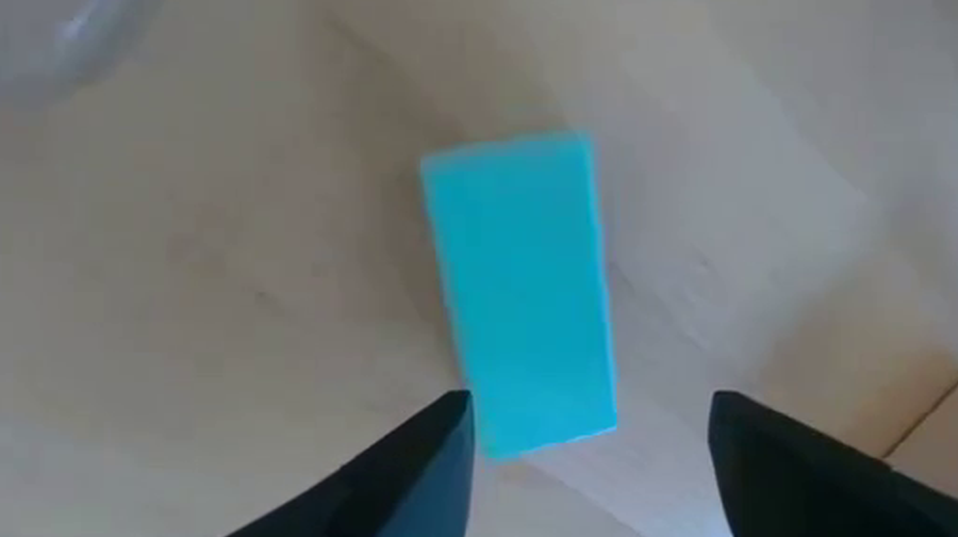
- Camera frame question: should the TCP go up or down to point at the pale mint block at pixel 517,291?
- Up.
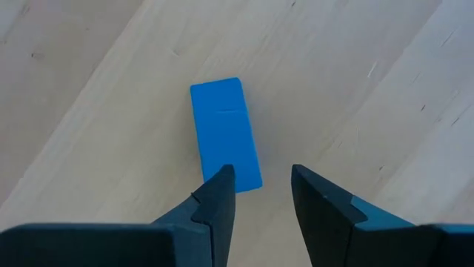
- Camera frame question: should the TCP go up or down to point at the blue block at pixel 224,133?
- Up.
